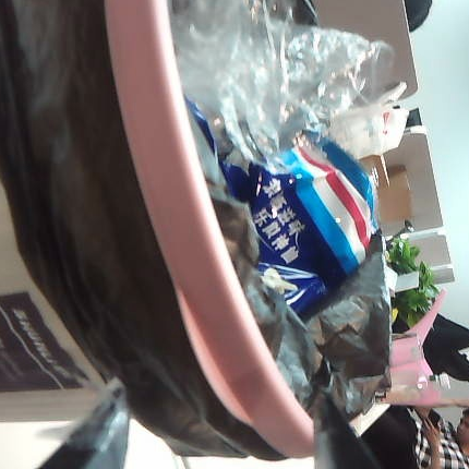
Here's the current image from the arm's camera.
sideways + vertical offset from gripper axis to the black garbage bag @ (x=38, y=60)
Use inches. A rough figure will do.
You'd move 2 in left and 2 in up.
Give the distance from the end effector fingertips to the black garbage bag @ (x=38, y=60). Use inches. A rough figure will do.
Distance is 4 in.
